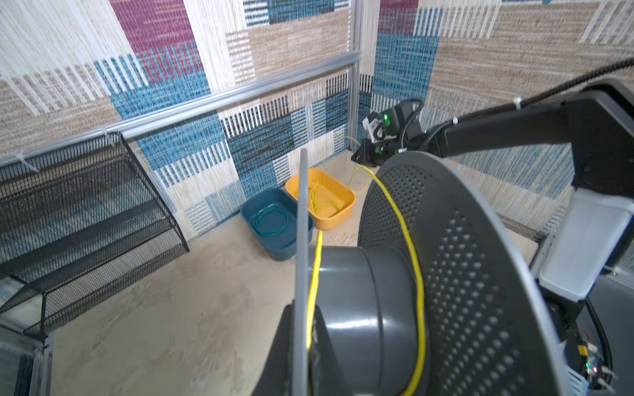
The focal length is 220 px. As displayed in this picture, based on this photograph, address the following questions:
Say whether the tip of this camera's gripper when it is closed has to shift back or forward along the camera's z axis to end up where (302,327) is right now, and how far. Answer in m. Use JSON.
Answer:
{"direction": "back", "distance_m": 0.027}

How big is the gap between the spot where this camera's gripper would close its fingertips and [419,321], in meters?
0.057

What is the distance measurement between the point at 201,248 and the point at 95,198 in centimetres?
29.3

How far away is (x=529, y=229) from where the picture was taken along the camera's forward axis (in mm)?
666

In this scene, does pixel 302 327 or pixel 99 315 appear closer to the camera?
pixel 302 327

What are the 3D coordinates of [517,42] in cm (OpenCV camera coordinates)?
(49.7, -32.3, 51.6)

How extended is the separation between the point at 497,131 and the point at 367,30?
610mm

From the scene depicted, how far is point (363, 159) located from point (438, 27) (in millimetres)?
406

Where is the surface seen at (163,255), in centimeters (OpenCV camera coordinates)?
(-35.8, 15.3, 56.6)

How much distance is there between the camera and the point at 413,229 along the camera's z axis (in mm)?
119

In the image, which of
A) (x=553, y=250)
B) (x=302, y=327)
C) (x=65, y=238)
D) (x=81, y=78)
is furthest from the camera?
(x=65, y=238)

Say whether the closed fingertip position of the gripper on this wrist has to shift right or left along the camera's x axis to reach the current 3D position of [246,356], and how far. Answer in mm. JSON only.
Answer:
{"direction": "left", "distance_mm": 127}

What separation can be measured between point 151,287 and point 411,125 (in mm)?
798

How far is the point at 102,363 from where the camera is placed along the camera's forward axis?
504 mm

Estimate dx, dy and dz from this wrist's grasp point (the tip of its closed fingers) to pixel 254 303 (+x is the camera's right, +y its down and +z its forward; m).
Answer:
(-0.127, 0.217, 0.476)

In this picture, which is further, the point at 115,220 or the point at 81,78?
the point at 115,220

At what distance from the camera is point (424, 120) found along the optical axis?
0.772 m

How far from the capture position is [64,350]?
1.741 ft

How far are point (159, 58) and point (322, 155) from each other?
66.4 cm

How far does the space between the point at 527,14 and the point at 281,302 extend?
83.7cm

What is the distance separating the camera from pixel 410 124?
0.510 metres

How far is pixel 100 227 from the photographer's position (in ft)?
1.906

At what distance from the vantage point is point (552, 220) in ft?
2.024

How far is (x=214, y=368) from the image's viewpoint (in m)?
0.477

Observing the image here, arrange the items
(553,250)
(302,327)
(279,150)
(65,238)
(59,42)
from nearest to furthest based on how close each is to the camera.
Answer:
(302,327), (553,250), (59,42), (65,238), (279,150)

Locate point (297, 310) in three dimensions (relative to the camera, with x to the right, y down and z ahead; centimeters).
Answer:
(-0.2, 3.5, 7.0)

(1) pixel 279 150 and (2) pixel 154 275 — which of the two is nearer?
(2) pixel 154 275
